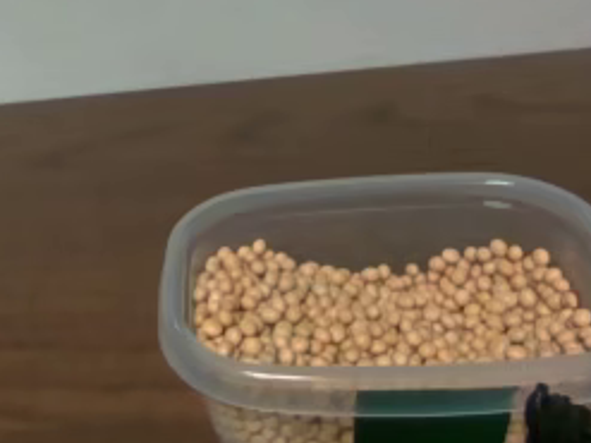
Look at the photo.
From the camera's viewpoint, the farther of pixel <163, 238> and pixel <25, 434> is pixel <163, 238>.
Measured from the camera, pixel <171, 223> is 44.8 cm away.
Depth-wise, pixel <230, 168> exceeds pixel <522, 216> by 16.8 cm.
